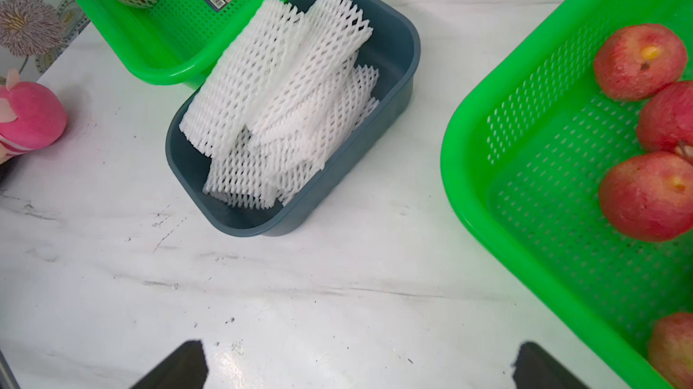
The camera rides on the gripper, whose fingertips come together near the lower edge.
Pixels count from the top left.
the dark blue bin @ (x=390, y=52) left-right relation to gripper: right
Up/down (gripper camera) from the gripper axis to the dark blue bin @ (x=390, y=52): up
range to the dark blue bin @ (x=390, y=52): 0.342 m
